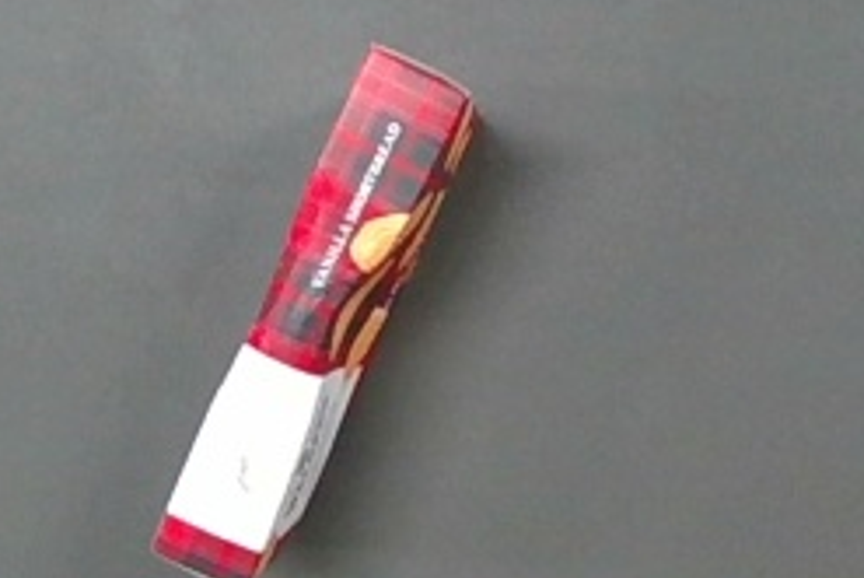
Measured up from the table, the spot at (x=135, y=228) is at 0.0 cm.
